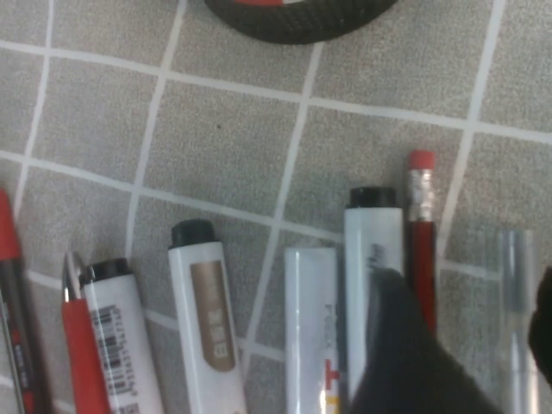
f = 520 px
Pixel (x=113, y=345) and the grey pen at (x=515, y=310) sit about 116 mm from each other.
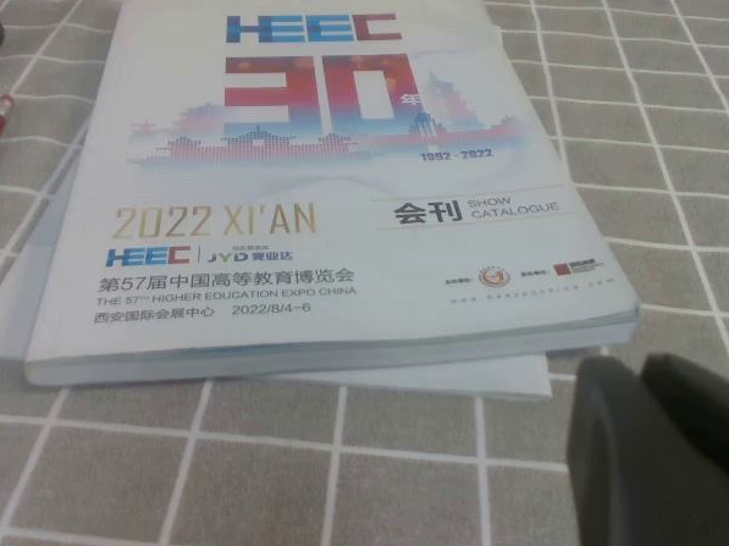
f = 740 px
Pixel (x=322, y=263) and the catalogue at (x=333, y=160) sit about 66 mm from each other.
